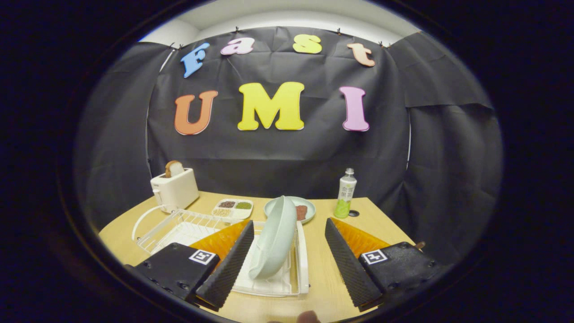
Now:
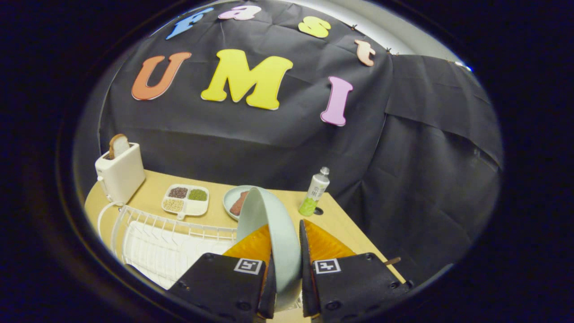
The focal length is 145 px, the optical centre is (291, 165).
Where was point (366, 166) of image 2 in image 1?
[404, 166]
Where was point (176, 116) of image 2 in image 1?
[219, 145]
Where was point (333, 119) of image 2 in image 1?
[356, 126]
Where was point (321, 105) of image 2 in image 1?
[341, 116]
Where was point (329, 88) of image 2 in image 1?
[343, 98]
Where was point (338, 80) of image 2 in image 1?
[349, 88]
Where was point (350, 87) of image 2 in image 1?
[362, 91]
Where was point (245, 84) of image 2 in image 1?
[271, 112]
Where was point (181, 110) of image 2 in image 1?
[223, 139]
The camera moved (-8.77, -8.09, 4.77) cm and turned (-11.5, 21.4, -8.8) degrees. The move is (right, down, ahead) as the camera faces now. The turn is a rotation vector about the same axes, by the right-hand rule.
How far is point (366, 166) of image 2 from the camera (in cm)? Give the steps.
In image 1: (404, 166)
Lens distortion: too large to triangulate
Depth ≈ 92.1 cm
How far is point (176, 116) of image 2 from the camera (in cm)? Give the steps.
In image 1: (219, 145)
Lens distortion: too large to triangulate
Depth ≈ 44.1 cm
